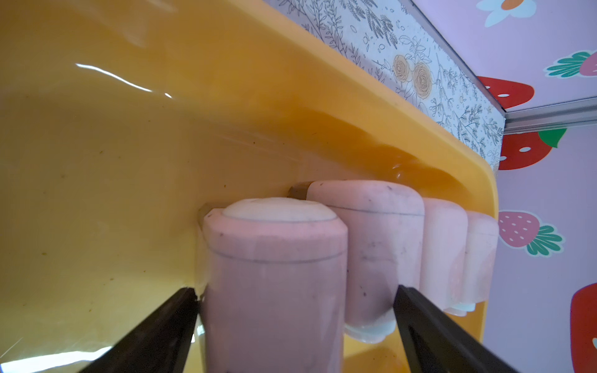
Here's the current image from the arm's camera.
| the orange tray near (129, 145) depth (from camera) | 11 cm. |
| the spot at pixel (212, 267) observed depth | 7 cm. |
| the orange tray near (129, 145)–the spot at pixel (434, 162) distance | 22 cm. |
| lens-to-spot at pixel (305, 109) distance | 13 cm. |
